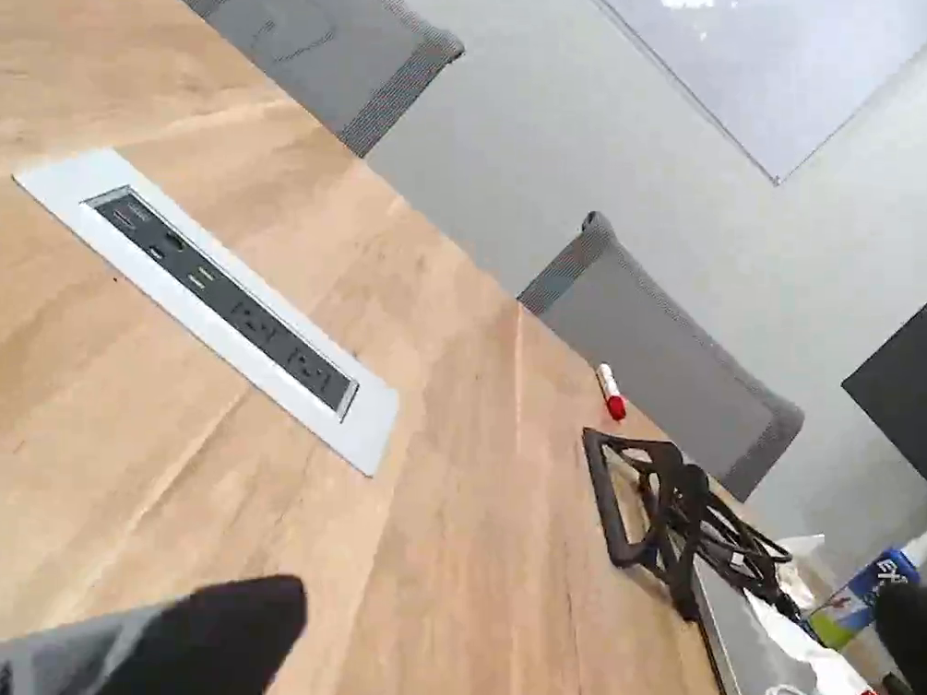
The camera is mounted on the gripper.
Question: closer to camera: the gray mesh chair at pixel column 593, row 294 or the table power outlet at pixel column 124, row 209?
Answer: The table power outlet

